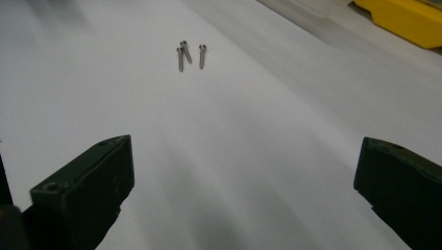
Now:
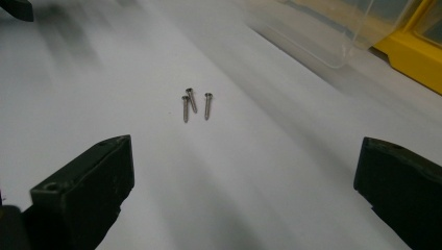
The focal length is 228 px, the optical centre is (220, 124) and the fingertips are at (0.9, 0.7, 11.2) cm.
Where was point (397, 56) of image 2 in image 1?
[380, 13]
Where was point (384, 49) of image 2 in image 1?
[366, 6]
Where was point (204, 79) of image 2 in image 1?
[198, 34]
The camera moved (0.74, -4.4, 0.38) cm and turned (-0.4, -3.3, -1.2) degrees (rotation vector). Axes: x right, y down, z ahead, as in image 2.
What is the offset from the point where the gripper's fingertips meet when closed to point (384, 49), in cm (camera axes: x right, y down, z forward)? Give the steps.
In image 1: (366, 6)
Lens distortion: small
Without the rotation = (366, 6) rotated by (0.4, 3.3, 1.2) degrees = (388, 3)
Disparity in y = 3 - 49 = -46 px
Pixels from centre = 3 - 124 = -121 px
Depth = (focal length * move down - pixels from centre * move ahead) / disparity = (228 * (-4.4) - (-121) * 0.38) / (-46) = (-1003.2 - (-45.98)) / (-46) = -957.22 / (-46) = 20.8 cm
Right of the camera ~ 15.2 cm
Down from the camera ~ -6.9 cm
From the fingertips = (right, down, depth) - fingertips = (15.2, -6.9, 20.8) - (0.9, 0.7, 11.2) = (14.3, -7.6, 9.6) cm
Would the fingertips close on that exact spot? no
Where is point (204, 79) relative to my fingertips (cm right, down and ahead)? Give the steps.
In image 1: (198, 34)
Lens distortion: small
Without the rotation = (198, 34) rotated by (0.4, 3.3, 1.2) degrees = (213, 32)
Disparity in y = 32 - 79 = -47 px
Pixels from centre = 32 - 124 = -92 px
Depth = (focal length * move down - pixels from centre * move ahead) / disparity = (228 * (-4.4) - (-92) * 0.38) / (-47) = (-1003.2 - (-34.96)) / (-47) = -968.24 / (-47) = 20.6 cm
Right of the camera = (x - centre x) * depth / focal length = (204 - 220) * 20.6 / 228 = -1.4 cm
Down from the camera = (y - centre y) * depth / focal length = (79 - 124) * 20.6 / 228 = -4.1 cm
From the fingertips = (right, down, depth) - fingertips = (-1.4, -4.1, 20.6) - (0.9, 0.7, 11.2) = (-2.3, -4.8, 9.4) cm
Would the fingertips close on that exact spot? no
